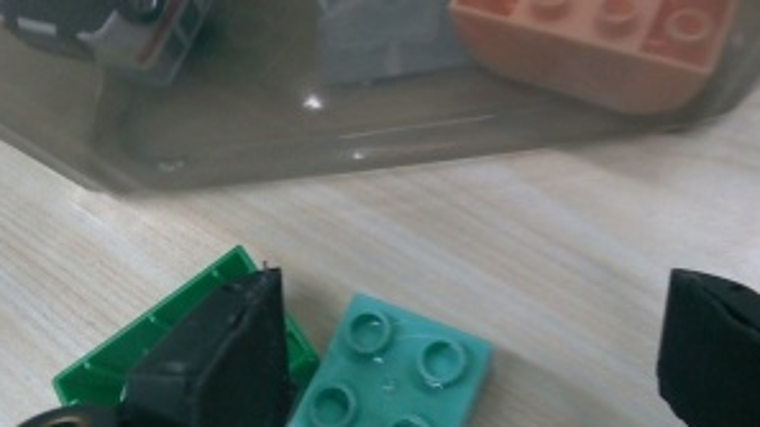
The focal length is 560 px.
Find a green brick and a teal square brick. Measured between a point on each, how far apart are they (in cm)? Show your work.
Green brick: at (90, 382), depth ≈ 11.6 cm
Teal square brick: at (385, 412), depth ≈ 10.9 cm
Gap in the image plane ≈ 6.2 cm
Depth gap = 11.6 - 10.9 = 0.7 cm
Straight-line distance = √(gap in the image plane² + depth gap²) = √(6.2² + 0.7²) = 6.2 cm
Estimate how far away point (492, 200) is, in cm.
14.5
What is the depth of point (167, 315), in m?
0.102
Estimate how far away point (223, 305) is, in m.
0.081
